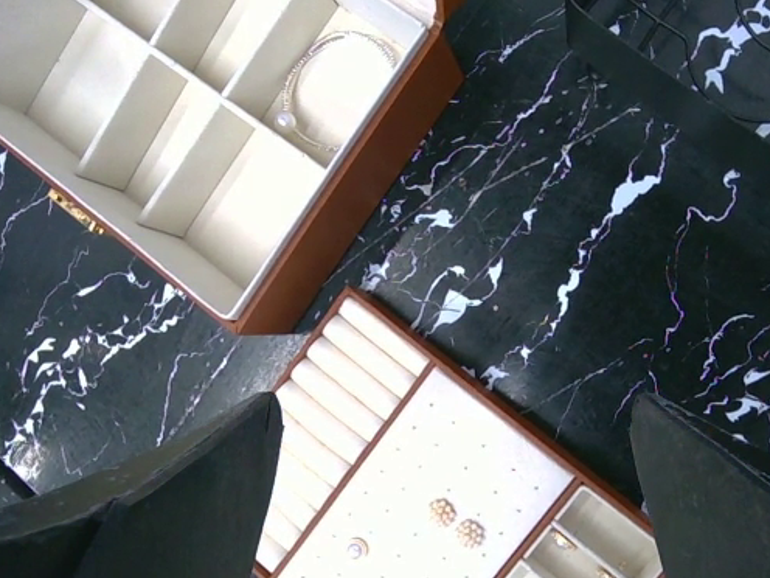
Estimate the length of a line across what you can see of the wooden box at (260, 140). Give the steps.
Physical size: about 21.7 cm
Edges: (2, 140), (419, 140)
Size in the image = 419 - 2 = 417 px
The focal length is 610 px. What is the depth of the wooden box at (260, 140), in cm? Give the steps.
Distance from the camera = focal length * physical size / size in the image = 610 * 21.7 / 417 = 31.7 cm
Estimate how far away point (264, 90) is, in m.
0.333
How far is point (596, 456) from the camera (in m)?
0.315
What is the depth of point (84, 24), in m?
0.368
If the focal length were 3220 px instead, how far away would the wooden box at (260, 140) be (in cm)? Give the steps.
Distance from the camera = focal length * physical size / size in the image = 3220 * 21.7 / 417 = 167.6 cm
